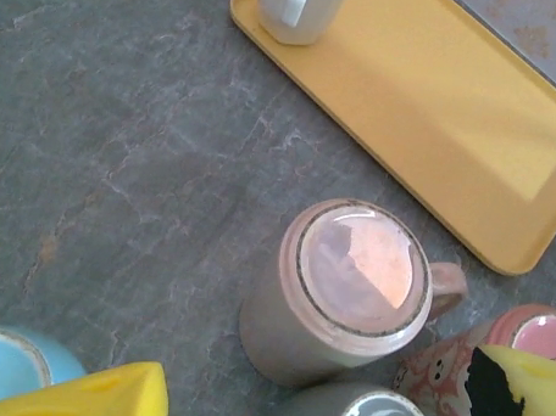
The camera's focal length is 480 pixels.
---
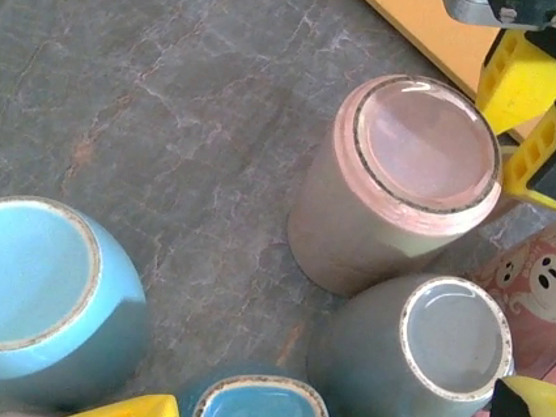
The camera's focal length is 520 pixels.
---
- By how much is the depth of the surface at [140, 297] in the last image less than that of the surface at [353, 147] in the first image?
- 0.19 m
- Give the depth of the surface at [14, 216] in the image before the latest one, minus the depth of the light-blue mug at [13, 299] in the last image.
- 0.14 m
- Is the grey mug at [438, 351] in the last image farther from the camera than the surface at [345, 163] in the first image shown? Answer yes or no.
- no
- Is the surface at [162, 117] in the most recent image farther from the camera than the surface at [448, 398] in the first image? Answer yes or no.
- yes
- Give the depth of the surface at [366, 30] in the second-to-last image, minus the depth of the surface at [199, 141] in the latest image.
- 0.17 m
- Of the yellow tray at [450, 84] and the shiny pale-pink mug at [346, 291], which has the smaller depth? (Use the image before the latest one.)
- the shiny pale-pink mug
